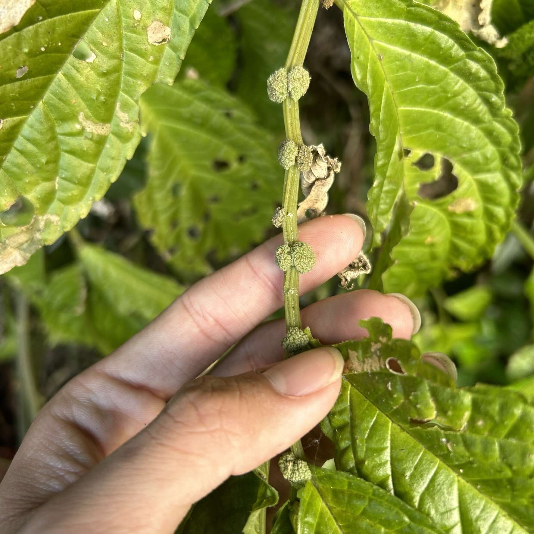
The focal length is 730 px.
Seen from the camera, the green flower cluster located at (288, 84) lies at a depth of 0.18 meters.
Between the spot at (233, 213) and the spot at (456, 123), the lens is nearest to the spot at (456, 123).
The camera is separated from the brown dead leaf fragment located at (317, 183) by 0.19 meters.
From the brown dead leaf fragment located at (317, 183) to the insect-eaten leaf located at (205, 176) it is 0.07 meters.
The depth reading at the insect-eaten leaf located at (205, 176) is 0.25 meters.
